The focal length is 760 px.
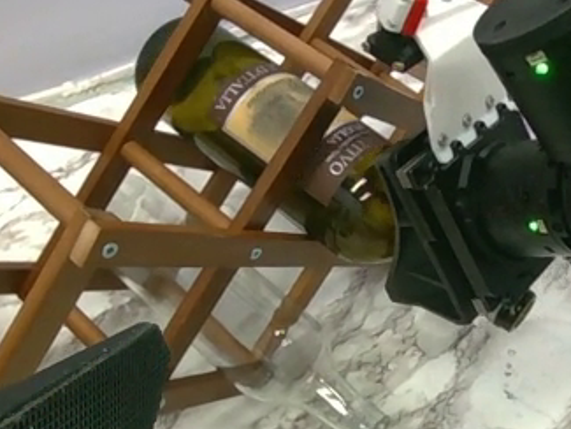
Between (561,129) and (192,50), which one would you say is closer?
(561,129)

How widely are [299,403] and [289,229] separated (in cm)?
13.1

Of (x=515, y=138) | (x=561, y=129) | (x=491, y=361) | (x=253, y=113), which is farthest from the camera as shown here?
(x=491, y=361)

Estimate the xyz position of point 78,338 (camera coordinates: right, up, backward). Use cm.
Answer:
(-11.9, -7.4, -47.4)

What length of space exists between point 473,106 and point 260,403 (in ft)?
0.919

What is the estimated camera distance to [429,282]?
40.4 cm

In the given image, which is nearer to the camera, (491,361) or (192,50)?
(192,50)

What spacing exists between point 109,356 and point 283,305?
387 millimetres

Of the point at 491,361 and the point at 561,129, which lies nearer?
the point at 561,129

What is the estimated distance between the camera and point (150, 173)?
46.4 centimetres

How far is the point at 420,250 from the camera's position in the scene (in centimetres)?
40.2

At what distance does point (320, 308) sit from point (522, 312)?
22.2 centimetres

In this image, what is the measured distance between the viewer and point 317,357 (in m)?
0.516

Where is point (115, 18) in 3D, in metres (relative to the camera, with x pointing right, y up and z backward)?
(-0.154, 0.183, -0.755)

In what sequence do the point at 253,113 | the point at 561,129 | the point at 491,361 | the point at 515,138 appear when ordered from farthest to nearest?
the point at 491,361
the point at 253,113
the point at 515,138
the point at 561,129

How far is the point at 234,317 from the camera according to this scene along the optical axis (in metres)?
0.503

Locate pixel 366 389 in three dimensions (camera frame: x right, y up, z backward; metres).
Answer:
(0.058, -0.124, -0.536)

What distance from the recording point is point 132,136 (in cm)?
48.0

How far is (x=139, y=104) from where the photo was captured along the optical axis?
18.64 inches

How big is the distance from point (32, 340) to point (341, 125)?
19.3 centimetres

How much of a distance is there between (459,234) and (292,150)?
4.18 inches

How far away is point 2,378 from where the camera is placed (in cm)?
35.5

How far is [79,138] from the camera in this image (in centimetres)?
46.4
